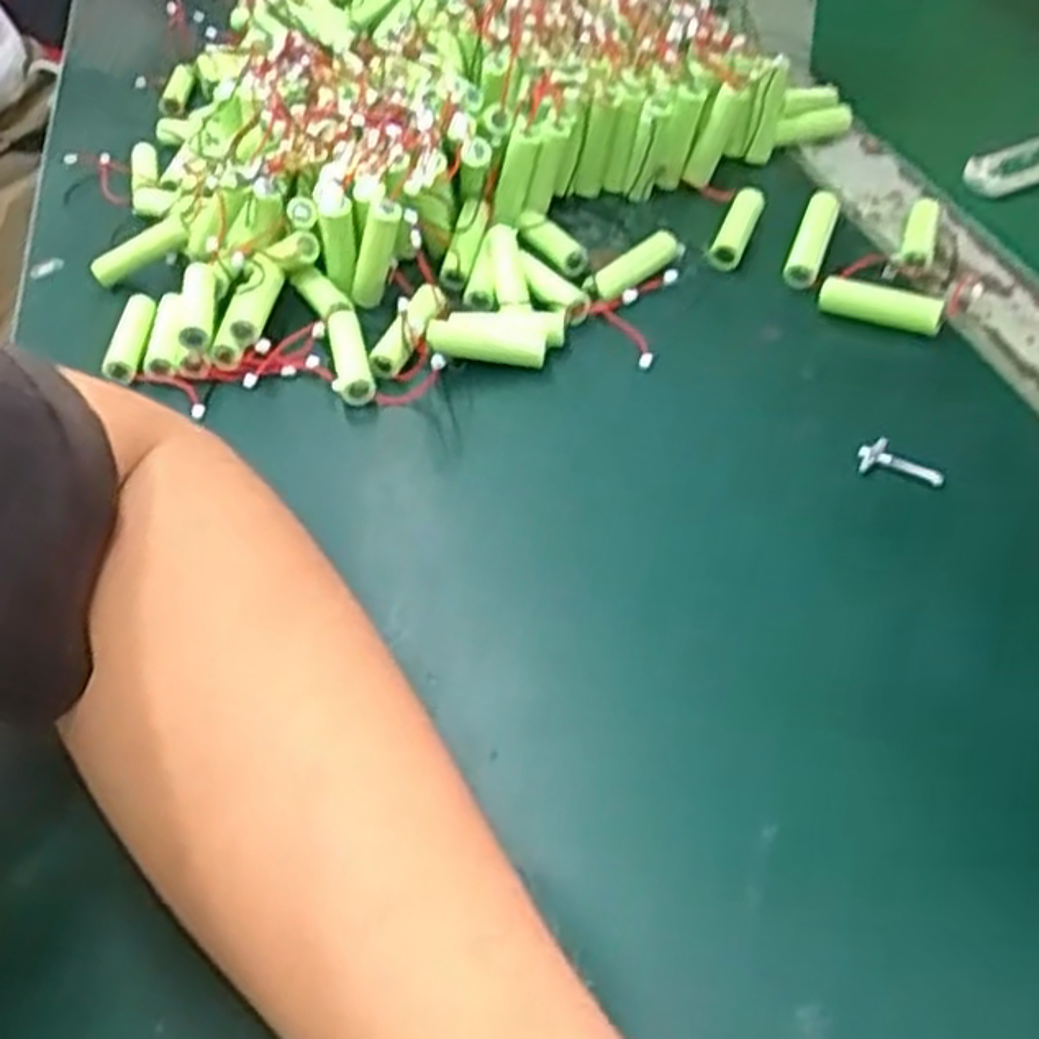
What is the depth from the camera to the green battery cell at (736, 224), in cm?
51.4
